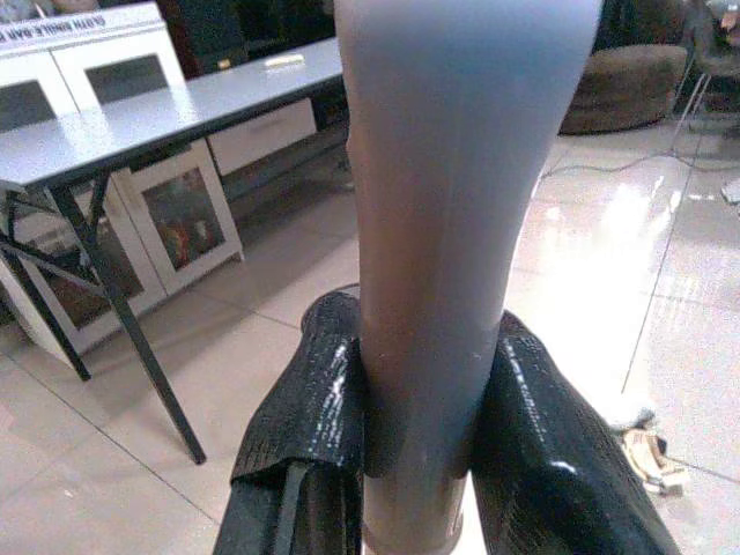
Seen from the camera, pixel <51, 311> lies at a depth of 125.7 centimeters.
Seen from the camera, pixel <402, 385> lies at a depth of 6.5 centimeters.
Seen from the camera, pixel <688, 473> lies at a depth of 81.3 centimeters.
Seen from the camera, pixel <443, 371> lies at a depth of 6.2 centimeters.
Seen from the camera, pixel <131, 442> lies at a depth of 106.7 centimeters.
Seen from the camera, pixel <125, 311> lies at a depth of 79.5 centimeters.
